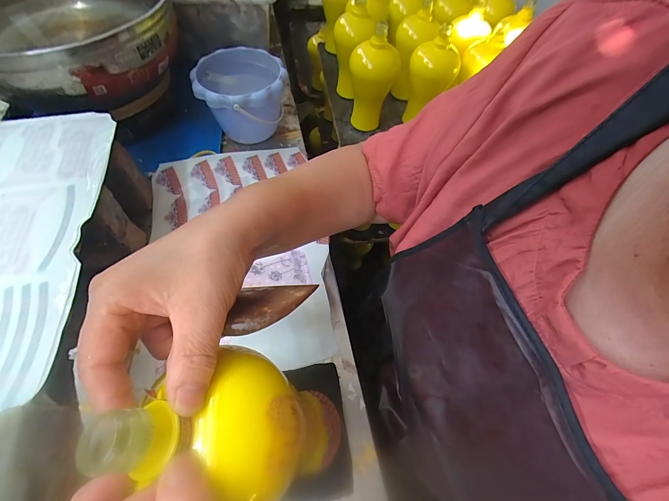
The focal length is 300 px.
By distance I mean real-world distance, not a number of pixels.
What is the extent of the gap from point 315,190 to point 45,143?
372 mm

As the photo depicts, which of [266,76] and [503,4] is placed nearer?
[266,76]

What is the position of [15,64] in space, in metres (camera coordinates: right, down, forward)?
(-0.391, -0.229, 0.375)

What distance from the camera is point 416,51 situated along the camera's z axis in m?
0.64

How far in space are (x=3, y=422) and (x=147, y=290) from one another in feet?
0.56

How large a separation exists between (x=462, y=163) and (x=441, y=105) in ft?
0.21

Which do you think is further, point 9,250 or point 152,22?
point 152,22

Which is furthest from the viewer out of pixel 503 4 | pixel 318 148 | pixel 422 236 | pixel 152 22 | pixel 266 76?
pixel 318 148

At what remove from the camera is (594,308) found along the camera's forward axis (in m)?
0.18

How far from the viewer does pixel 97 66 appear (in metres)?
0.40

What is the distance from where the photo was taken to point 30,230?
31.8 cm

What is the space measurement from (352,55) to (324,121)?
1.691ft

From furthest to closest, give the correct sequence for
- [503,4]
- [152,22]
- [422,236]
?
[503,4] > [152,22] > [422,236]

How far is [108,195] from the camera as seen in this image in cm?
38.2

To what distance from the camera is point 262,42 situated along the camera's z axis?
704 mm

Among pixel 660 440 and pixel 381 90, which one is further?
pixel 381 90

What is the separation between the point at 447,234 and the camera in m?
0.26

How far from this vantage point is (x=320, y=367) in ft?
1.10

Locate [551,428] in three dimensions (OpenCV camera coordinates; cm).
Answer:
(12.5, 10.3, 17.6)

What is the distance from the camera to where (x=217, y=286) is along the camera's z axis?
17.2 centimetres

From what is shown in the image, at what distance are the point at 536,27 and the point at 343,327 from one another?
35.1cm

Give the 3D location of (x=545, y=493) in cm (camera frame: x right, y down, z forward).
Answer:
(12.2, 14.0, 17.5)

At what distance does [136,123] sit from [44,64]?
0.541 feet
